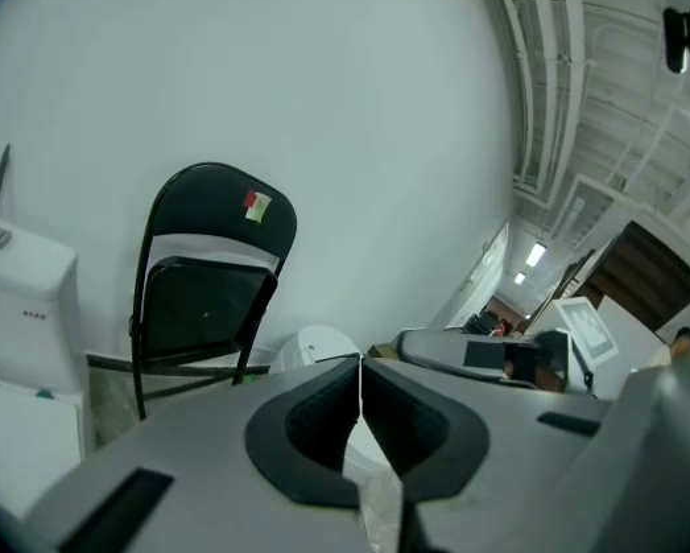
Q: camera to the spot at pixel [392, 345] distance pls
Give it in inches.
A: 84.9 inches
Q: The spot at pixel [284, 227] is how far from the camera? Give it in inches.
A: 25.7 inches
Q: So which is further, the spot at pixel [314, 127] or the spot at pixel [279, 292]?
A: the spot at pixel [279, 292]
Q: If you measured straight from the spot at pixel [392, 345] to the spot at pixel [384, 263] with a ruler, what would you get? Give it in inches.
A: 51.6 inches
